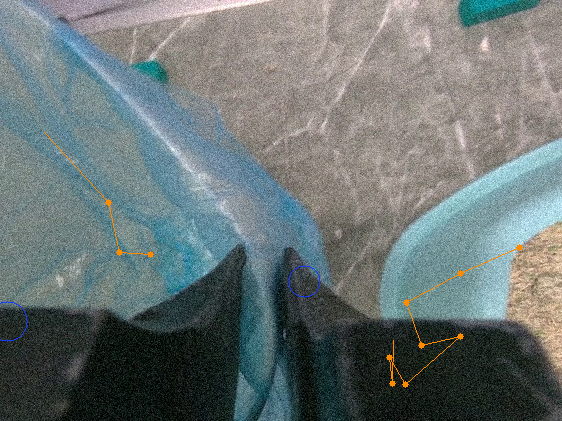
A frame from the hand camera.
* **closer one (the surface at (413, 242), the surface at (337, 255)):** surface at (413, 242)
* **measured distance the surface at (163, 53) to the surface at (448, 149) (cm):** 33.5
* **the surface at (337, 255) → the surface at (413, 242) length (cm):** 11.1
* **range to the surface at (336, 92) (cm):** 37.2
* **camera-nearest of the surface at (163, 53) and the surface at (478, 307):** surface at (478, 307)
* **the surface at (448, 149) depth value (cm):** 35.7
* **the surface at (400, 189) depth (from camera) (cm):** 36.0
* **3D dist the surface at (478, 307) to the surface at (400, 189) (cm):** 19.4
